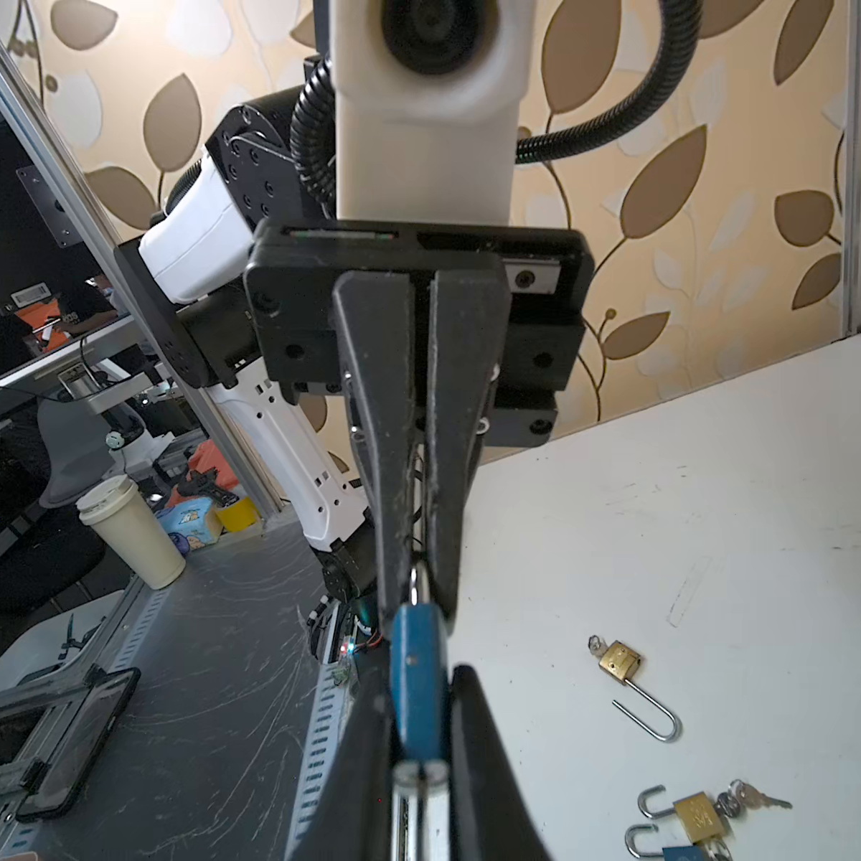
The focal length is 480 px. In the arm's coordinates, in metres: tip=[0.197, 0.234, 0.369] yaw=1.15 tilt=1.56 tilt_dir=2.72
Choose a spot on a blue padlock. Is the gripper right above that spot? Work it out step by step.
Blue padlock: pixel (417, 693)
Going straight down, the gripper lands at: (418, 693)
Gap right in the picture ~ 0.004 m
Gap up in the picture ~ -0.007 m
Picture right, in the arm's axes = (cos(yaw), sin(yaw)) = (cos(1.15), sin(1.15)) = (0.408, 0.913)
Picture up, in the arm's axes = (-sin(yaw), cos(yaw)) = (-0.913, 0.408)
Move = gap right * picture right + gap up * picture up = 0.004 * (0.408, 0.913) + (-0.007) * (-0.913, 0.408) = (0.008, 0.001) m
Target = tip + move = (0.197, 0.234) + (0.008, 0.001) = (0.205, 0.235) m
Length of the move = sqrt(0.008**2 + 0.001**2) = 0.008 m
Lined up (within 0.02 m)? 0.008 < 0.02, so yes
